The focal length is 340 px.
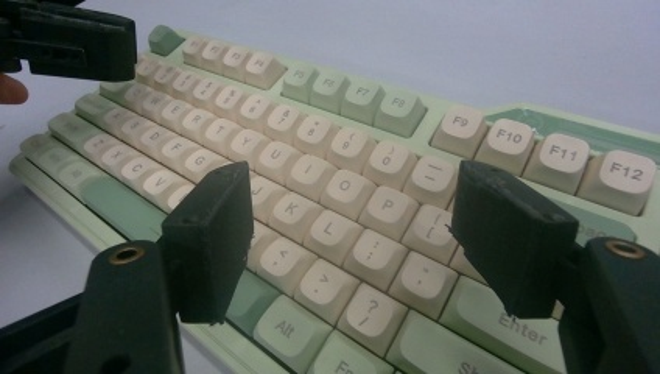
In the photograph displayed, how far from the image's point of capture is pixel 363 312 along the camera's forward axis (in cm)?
10.9

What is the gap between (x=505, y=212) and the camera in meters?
0.073

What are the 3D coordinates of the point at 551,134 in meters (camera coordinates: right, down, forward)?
(0.082, -0.019, 0.124)

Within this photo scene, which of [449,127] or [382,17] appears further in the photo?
[382,17]

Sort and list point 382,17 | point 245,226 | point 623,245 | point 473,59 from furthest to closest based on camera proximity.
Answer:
1. point 382,17
2. point 473,59
3. point 245,226
4. point 623,245

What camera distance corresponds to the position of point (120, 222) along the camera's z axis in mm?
151

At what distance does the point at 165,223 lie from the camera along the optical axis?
2.65 inches

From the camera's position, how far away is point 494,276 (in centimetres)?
7.7

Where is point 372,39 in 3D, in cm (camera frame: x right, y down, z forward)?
(3.2, -10.9, 25.1)

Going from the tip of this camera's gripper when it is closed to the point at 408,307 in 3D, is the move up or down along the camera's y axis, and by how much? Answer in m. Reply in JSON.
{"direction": "down", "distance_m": 0.033}

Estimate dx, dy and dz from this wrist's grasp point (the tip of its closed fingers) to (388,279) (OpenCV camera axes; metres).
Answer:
(0.011, 0.025, 0.002)

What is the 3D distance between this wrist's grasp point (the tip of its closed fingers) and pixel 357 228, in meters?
0.018

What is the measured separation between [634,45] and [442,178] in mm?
177

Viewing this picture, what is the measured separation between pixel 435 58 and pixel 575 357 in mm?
204

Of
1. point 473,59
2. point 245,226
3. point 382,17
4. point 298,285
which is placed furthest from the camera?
point 382,17

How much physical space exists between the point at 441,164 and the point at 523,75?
11.9cm

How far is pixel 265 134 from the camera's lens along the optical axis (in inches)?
6.61

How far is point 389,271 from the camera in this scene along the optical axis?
4.53 inches

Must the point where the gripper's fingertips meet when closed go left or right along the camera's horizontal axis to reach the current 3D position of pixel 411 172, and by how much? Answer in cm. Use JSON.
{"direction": "right", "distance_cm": 2.4}

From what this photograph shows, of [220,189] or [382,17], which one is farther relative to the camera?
[382,17]

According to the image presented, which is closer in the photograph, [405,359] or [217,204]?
[217,204]

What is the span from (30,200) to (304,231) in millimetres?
188

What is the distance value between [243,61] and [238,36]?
113mm

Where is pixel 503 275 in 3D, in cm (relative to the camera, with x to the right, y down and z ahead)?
(3.8, 1.9, 7.4)

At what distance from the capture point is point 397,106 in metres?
0.149

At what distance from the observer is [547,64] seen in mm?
205

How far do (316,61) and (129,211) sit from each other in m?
0.161
